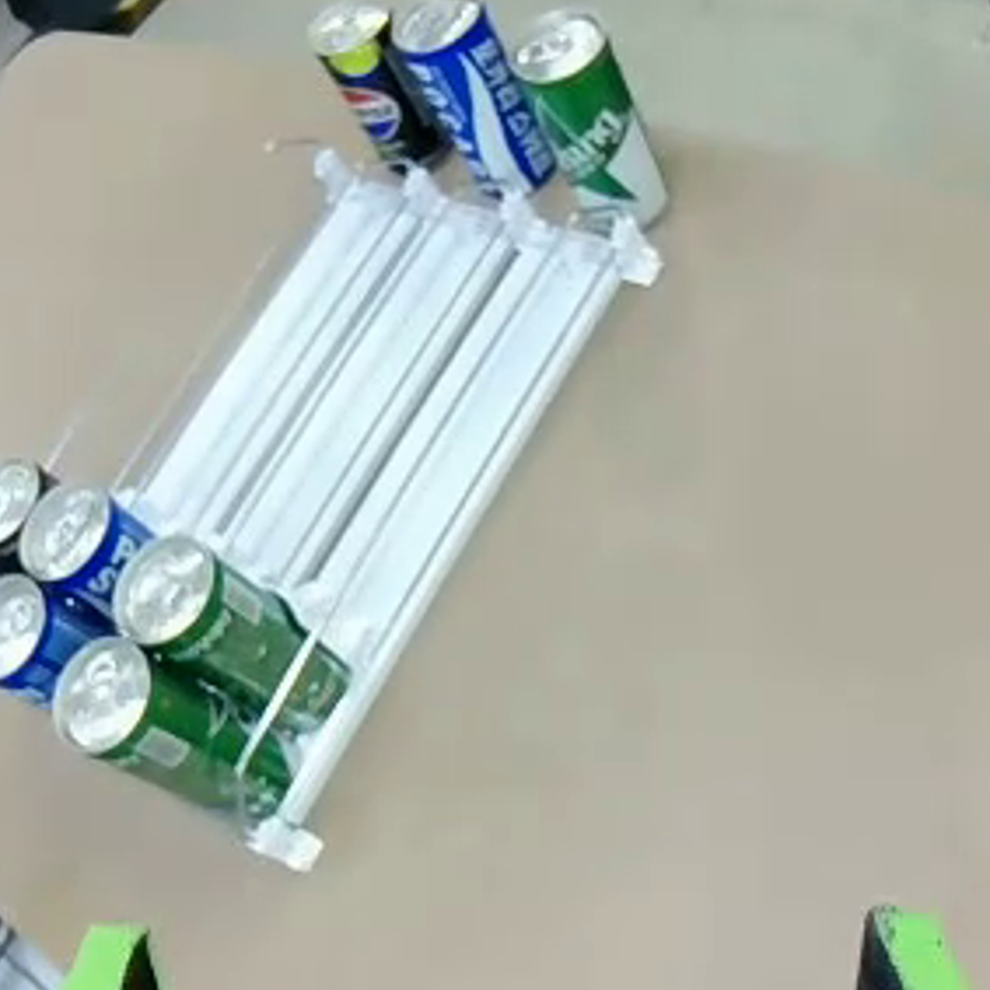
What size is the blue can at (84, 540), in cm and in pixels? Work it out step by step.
True size ≈ 5.0 cm
Edges: (56, 594), (107, 498)
Apparent size = √((107 - 56)² + (594 - 498)²) = 109 px
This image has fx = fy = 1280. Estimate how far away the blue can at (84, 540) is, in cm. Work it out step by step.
Depth = focal length × true size / apparent size = 1280 × 5.0 / 109 = 58.7 cm
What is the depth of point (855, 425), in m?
0.615
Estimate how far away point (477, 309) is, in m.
0.718
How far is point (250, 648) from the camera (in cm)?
55.8
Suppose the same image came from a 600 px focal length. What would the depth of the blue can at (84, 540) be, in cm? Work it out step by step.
Depth = focal length × true size / apparent size = 600 × 5.0 / 109 = 27.5 cm
